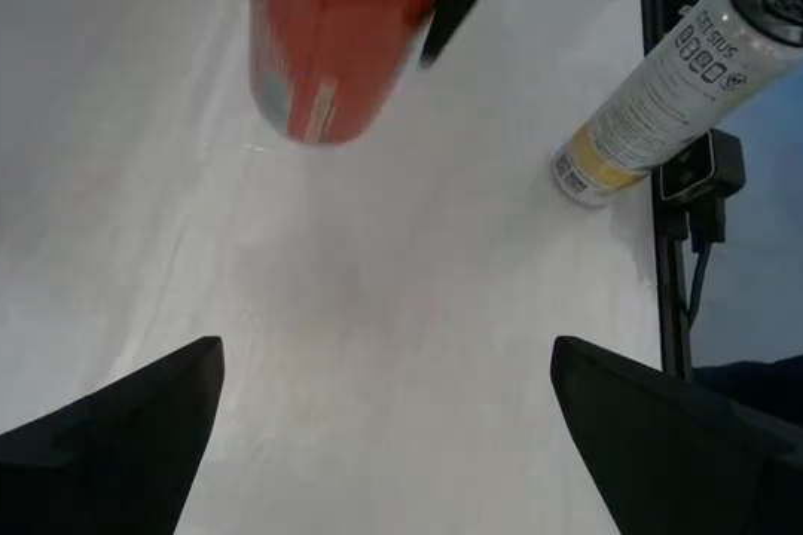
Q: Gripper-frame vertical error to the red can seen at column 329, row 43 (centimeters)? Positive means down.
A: -7.2
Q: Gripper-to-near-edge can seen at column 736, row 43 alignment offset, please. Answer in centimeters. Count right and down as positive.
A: 18.2, -8.1
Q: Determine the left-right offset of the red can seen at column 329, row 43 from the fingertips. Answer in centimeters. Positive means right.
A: -1.3
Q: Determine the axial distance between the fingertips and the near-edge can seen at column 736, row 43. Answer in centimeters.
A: 15.9
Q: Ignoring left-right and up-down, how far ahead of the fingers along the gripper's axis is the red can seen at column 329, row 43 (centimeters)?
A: 7.2
